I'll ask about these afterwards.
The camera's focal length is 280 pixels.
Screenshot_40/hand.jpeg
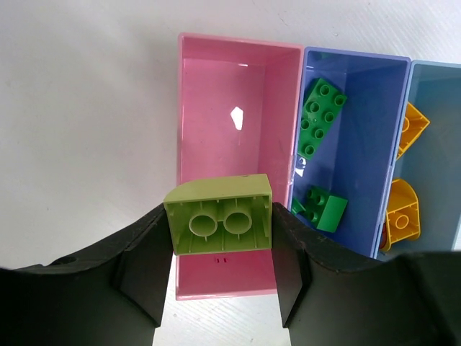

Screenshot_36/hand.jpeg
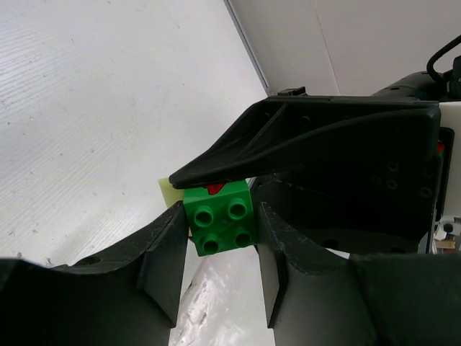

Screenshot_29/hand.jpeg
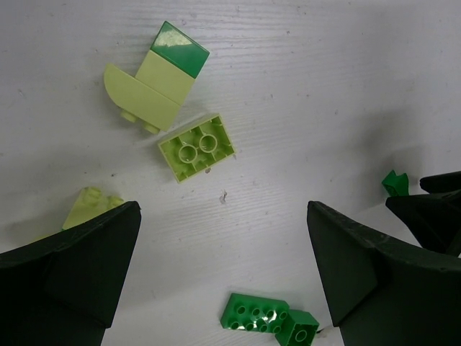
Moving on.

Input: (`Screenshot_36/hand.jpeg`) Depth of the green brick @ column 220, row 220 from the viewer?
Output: 135 mm or so.
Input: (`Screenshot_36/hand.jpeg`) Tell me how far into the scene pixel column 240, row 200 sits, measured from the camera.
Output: The depth is 132 mm.
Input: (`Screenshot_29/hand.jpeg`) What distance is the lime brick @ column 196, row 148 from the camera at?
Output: That's 200 mm.
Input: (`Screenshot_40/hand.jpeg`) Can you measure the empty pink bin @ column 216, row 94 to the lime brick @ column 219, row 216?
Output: The distance is about 130 mm.
